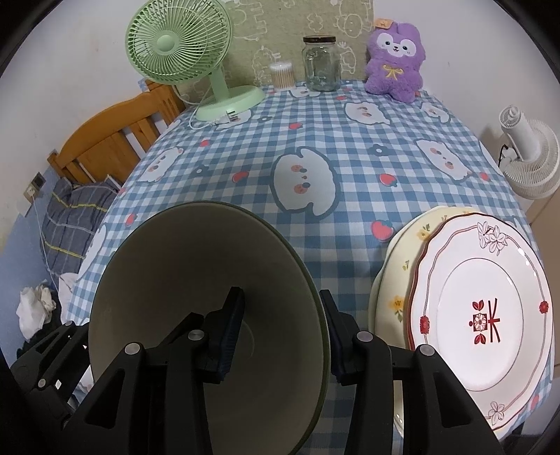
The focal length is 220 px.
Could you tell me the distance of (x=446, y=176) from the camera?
21.6 cm

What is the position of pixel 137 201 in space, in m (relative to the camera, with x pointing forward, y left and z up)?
(0.291, 0.229, 0.064)

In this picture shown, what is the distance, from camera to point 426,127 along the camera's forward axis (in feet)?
0.928

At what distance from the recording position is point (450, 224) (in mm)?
130

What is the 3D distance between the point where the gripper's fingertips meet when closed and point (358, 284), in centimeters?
7.9

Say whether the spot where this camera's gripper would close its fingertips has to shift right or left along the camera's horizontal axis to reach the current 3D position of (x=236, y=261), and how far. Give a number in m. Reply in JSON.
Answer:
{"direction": "left", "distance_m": 0.021}

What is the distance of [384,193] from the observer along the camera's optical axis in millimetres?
218

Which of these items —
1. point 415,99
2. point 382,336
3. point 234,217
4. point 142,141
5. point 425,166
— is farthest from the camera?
point 142,141

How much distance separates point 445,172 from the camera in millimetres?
221

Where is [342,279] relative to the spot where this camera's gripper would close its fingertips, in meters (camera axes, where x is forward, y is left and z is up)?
(0.047, -0.053, 0.003)

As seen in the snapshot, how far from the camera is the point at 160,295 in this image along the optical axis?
11.4 cm

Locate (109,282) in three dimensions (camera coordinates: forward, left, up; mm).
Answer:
(96, 99, -24)

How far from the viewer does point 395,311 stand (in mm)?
115

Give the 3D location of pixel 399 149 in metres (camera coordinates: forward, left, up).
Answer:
(0.257, -0.174, 0.132)

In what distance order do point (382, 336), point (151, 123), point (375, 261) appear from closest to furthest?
point (382, 336) → point (375, 261) → point (151, 123)

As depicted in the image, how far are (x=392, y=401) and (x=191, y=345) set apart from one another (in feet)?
0.229

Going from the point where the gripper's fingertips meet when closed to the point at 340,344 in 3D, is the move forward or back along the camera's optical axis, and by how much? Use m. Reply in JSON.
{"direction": "back", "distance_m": 0.059}

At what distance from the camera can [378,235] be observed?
0.191 metres

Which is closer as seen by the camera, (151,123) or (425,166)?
(425,166)

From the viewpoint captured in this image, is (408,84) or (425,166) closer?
(425,166)

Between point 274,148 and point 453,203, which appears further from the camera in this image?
point 274,148

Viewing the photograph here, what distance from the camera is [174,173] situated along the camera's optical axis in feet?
1.015

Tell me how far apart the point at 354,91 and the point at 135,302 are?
0.535 meters

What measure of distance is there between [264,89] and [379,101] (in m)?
0.293

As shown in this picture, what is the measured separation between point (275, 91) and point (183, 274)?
19.82 inches

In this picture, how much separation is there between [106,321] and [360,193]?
25.4 centimetres

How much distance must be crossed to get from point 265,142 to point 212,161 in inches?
3.37
